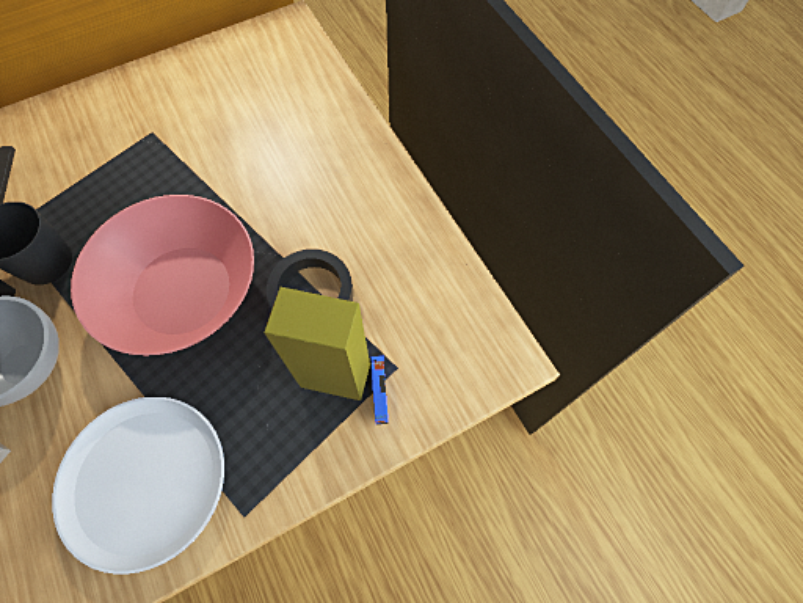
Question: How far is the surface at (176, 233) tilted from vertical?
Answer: 42 degrees

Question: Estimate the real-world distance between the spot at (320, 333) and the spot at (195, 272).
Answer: 301 mm

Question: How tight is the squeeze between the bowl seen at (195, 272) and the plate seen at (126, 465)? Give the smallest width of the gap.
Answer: 50 mm

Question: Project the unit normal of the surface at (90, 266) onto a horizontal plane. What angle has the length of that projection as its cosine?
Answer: 32 degrees

